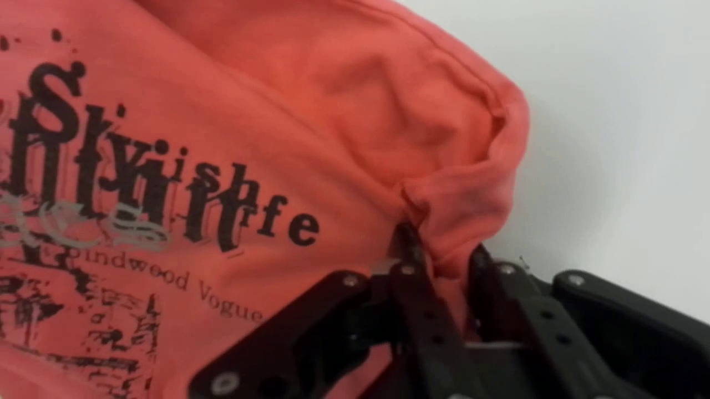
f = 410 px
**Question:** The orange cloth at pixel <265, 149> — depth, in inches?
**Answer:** 6.7 in

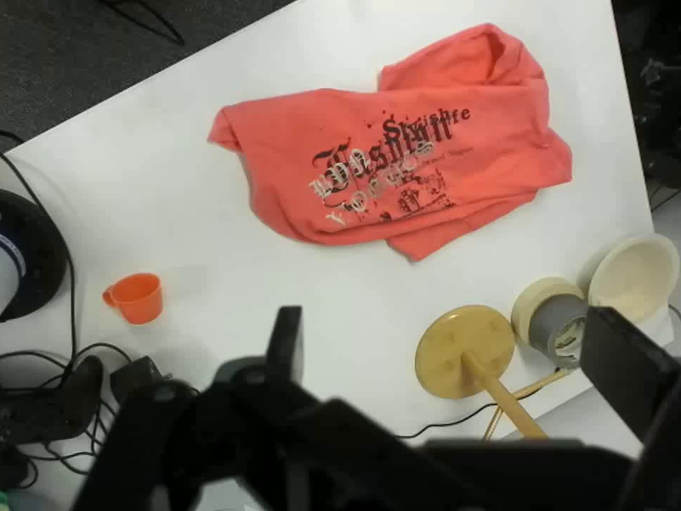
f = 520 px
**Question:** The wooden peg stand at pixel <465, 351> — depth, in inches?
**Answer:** 31.4 in

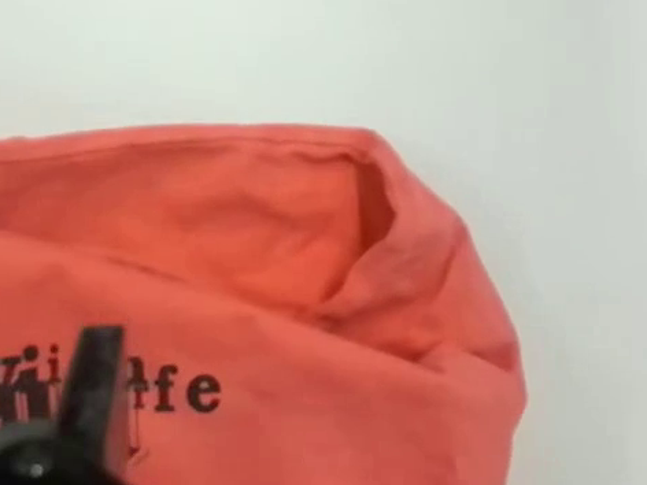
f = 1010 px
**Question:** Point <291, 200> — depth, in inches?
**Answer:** 14.8 in

